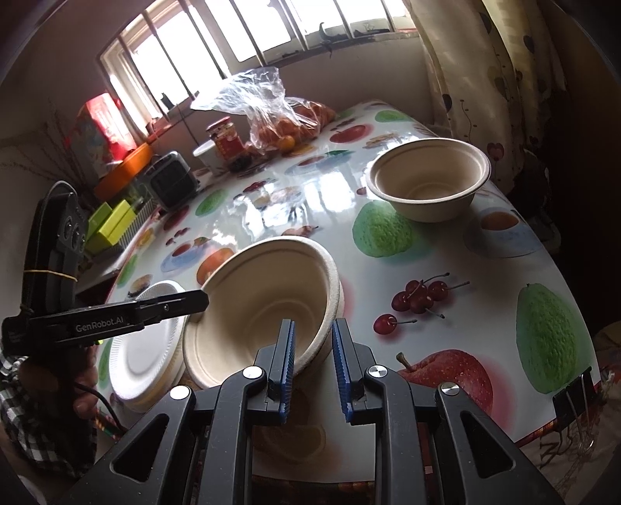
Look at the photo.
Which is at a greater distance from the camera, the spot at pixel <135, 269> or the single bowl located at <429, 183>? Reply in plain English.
Seen from the camera, of the spot at pixel <135, 269> and the single bowl located at <429, 183> the further one is the spot at pixel <135, 269>.
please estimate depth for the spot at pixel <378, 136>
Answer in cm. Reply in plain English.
The spot at pixel <378, 136> lies at roughly 38.7cm from the camera.
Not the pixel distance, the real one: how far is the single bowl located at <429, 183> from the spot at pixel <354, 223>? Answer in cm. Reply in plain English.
Going straight from the single bowl located at <429, 183> to the spot at pixel <354, 223> covers 10.7cm.
